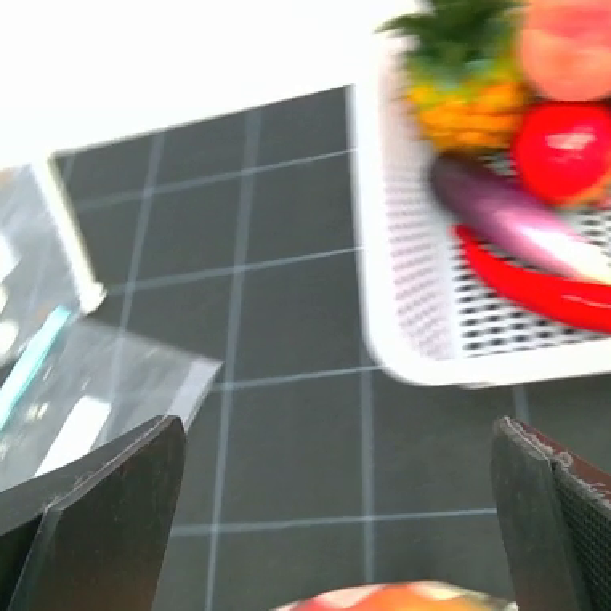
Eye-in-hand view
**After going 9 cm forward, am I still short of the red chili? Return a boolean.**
true

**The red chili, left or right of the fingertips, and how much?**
right: 13.9 cm

